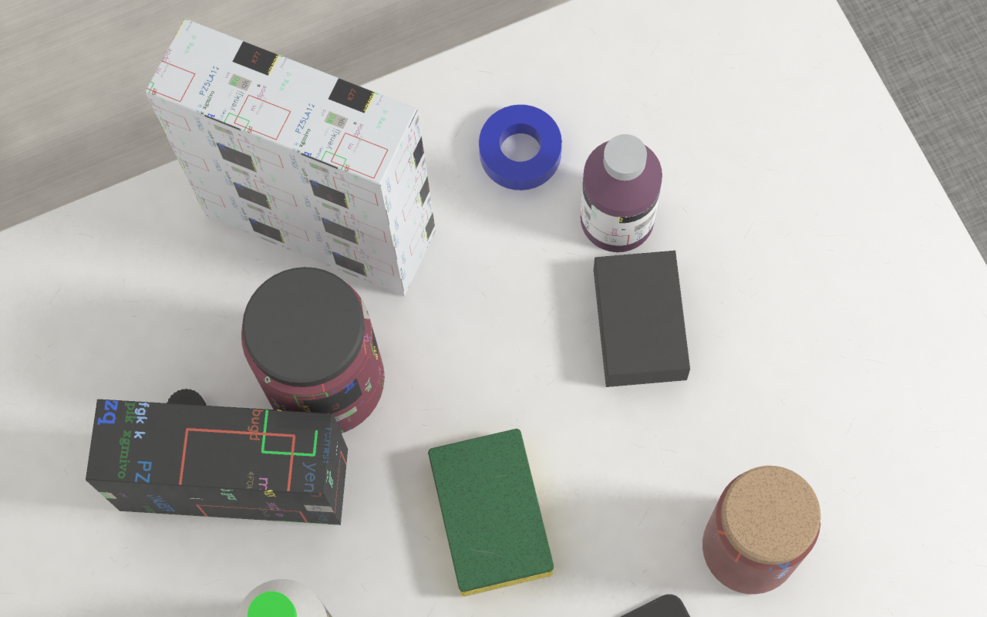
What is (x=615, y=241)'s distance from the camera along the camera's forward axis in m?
1.303

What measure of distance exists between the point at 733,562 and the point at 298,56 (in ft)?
2.168

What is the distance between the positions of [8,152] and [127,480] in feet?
1.485

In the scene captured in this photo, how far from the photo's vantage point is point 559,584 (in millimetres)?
1246

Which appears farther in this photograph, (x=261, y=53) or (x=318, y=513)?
(x=318, y=513)

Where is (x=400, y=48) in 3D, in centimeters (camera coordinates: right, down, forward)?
(-8.7, -24.5, 163.6)

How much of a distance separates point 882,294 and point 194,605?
558 millimetres

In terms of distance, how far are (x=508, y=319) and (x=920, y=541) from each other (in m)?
0.341

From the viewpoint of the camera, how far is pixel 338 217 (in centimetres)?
120.6

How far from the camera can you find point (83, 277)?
1328 mm

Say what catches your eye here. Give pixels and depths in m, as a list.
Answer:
- box [297,155]: 1.121 m

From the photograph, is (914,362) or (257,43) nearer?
(914,362)

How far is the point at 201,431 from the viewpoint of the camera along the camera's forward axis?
118.0cm

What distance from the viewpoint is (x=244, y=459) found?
117.3 cm

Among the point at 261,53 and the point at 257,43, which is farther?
the point at 257,43

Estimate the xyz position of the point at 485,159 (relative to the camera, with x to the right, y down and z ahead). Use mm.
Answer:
(-6, -114, 1331)

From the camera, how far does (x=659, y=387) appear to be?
4.235 ft

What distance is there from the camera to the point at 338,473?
1234 millimetres
